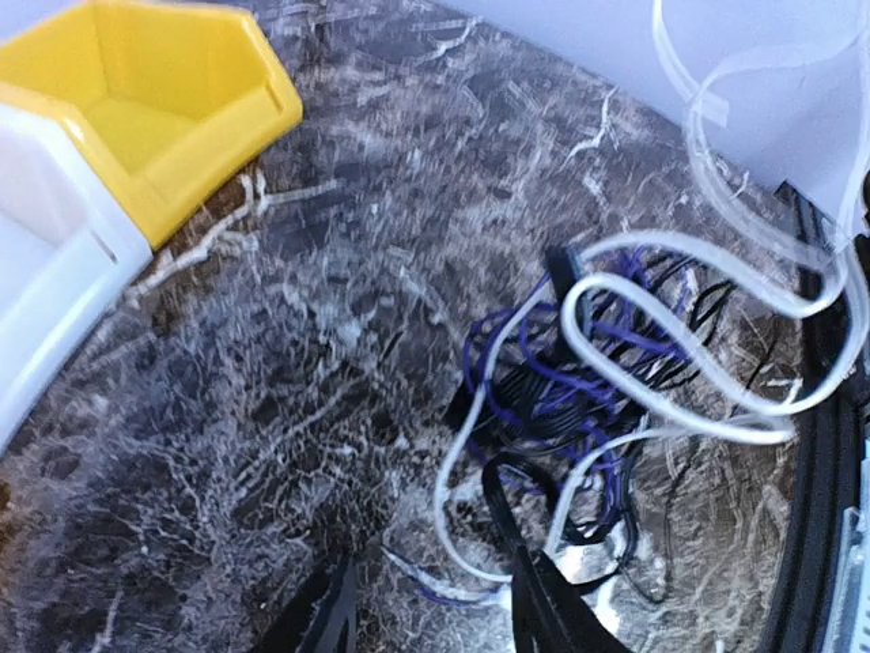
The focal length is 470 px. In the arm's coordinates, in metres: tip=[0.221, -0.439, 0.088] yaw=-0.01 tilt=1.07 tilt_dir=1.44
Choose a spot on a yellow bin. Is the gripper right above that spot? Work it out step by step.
Yellow bin: pixel (167, 94)
Where the gripper would land: (395, 594)
Offset right in the image ≈ -0.161 m
Offset up in the image ≈ 0.252 m
Image right, in the arm's axes = (cos(yaw), sin(yaw)) = (cos(-0.01), sin(-0.01)) = (1.000, -0.010)
Image up, in the arm's axes = (-sin(yaw), cos(yaw)) = (0.010, 1.000)
Move = offset right × image right + offset up × image up = -0.161 × (1.000, -0.010) + 0.252 × (0.010, 1.000) = (-0.158, 0.254) m
New position = tip + move = (0.221, -0.439) + (-0.158, 0.254) = (0.063, -0.185) m
Length of the move = √((-0.158)² + 0.254²) = 0.299 m
Lined up (within 0.02 m)? 0.299 ≥ 0.02, so no
